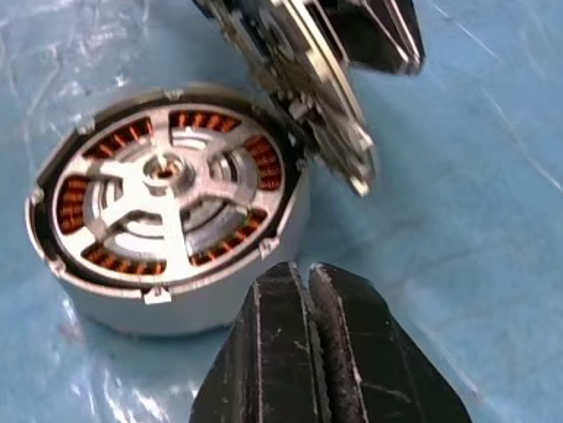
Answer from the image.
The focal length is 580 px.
[request] Taking the lid at [274, 22] as the closer one, how much farther is the spot at [440, 227] (meters)? Roughly is fine.
[reply] ~0.07 m.
[request] From the camera's point of view, is the spot at [492, 290] more than 0.15 m away?
[reply] Yes.
[request] How far does the spot at [443, 199] lie from the point of view of this shot (meters)? Roughly is fine.
[reply] ~0.22 m.
[request] From where this photo was taken, how far away is the motor housing at [168, 205] (meters)? Roughly is fine.
[reply] ~0.17 m.
[request] Who's farther from the camera here, the spot at [15, 268] or the spot at [473, 84]?
[reply] The spot at [473, 84].
[request] How far is the motor housing at [168, 205] away from the lid at [274, 22] (meters)? Roughly is fine.
[reply] ~0.06 m.
[request] Give an estimate of the distance between the spot at [15, 268] and the spot at [310, 66]. [meters] Roughly is fine.
[reply] ~0.14 m.
